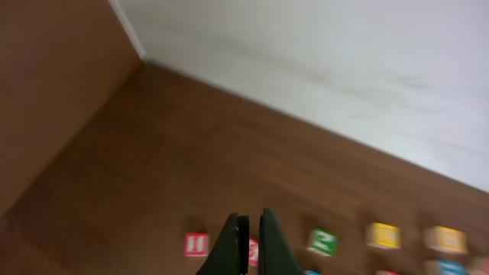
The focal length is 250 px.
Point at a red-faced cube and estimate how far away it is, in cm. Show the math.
Location: (195, 239)
Opposite edges: (185, 244), (207, 244)
Apparent size = 207 - 185 = 22 px
True size ~ 3.3 cm
Depth = focal length * true size / apparent size = 250 * 3.3 / 22 = 37.5 cm
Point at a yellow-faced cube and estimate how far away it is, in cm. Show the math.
Location: (445, 239)
Opposite edges: (444, 251), (449, 228)
Apparent size = sqrt((449 - 444)**2 + (251 - 228)**2) = 24 px
True size ~ 3.5 cm
Depth = focal length * true size / apparent size = 250 * 3.5 / 24 = 36.5 cm
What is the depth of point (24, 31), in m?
0.369
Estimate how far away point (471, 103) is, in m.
0.312
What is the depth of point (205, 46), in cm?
46.7
